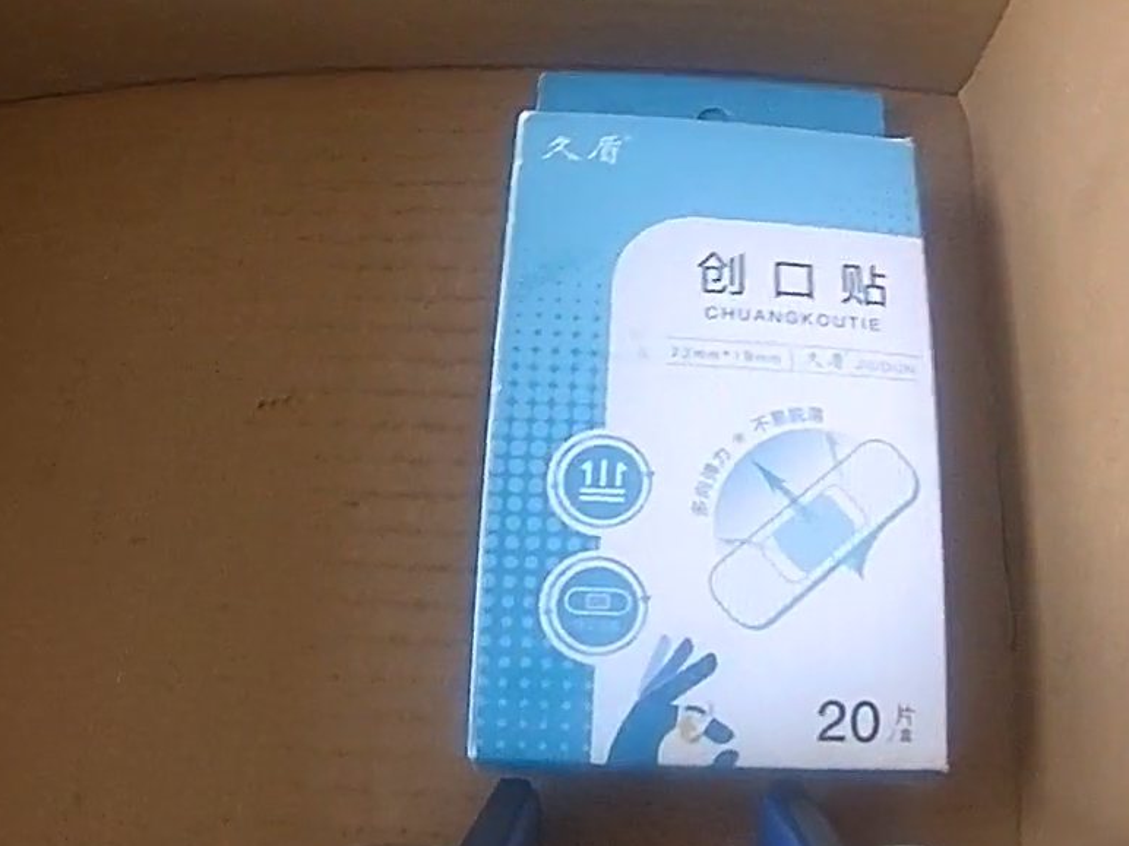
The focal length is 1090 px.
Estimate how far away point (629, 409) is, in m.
0.144
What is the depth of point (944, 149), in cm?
20.1
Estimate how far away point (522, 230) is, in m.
0.150
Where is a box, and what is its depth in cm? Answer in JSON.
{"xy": [710, 520], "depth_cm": 14.1}
